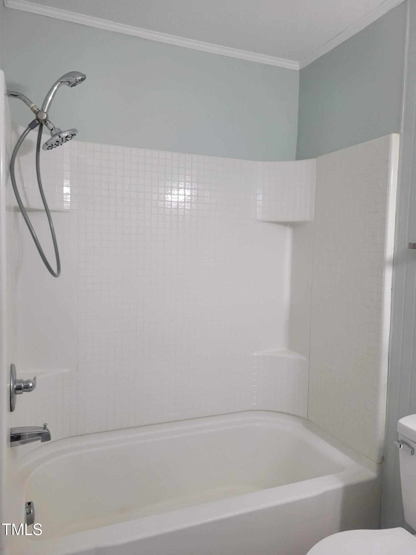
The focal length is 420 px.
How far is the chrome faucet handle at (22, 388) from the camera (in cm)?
155.4
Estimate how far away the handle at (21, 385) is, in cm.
155.4
